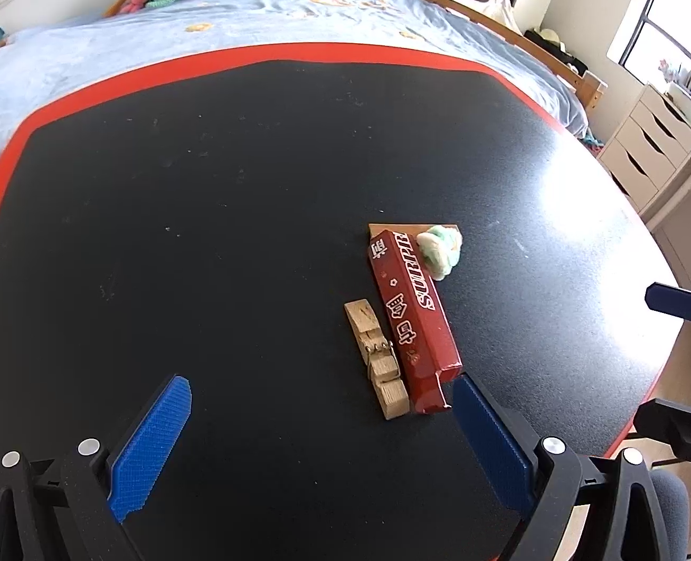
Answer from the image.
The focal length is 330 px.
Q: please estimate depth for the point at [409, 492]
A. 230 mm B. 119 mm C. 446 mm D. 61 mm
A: B
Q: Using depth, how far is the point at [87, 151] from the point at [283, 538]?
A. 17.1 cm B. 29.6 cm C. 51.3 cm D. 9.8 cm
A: B
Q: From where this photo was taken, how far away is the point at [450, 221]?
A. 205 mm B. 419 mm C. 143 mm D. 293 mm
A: A
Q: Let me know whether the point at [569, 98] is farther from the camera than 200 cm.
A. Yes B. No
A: B
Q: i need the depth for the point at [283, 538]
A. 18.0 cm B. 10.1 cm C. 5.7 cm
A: B
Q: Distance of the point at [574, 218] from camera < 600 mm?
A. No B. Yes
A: B
